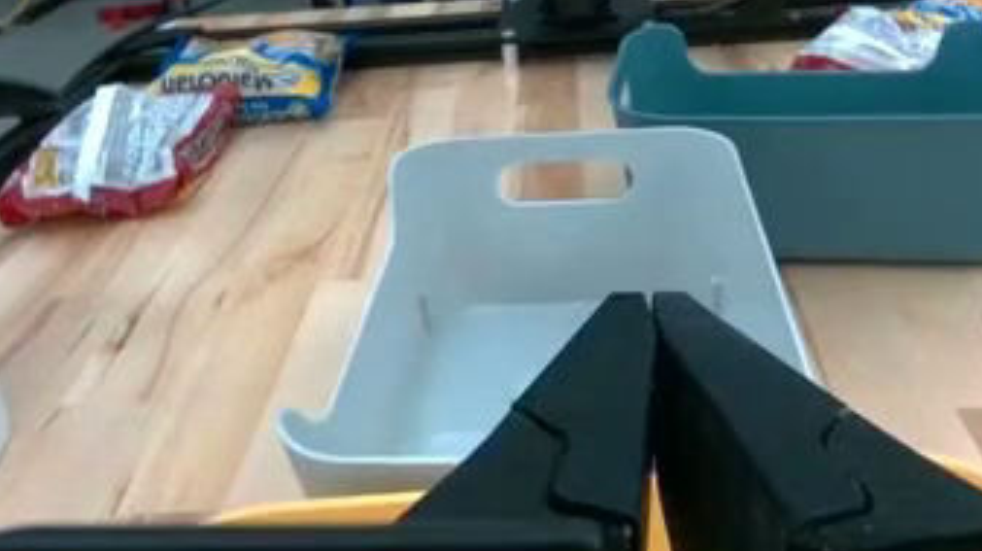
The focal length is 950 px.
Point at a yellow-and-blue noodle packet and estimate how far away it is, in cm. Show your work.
Location: (278, 65)
Edges: (161, 77), (336, 77)
Size in the image = 336 − 161 = 175 px
Physical size ≈ 12.0 cm
Depth = focal length × physical size ÷ size in the image = 950 × 12.0 ÷ 175 = 65.1 cm
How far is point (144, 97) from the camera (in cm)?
59.6
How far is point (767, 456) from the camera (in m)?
0.07
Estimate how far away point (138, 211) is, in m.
0.54
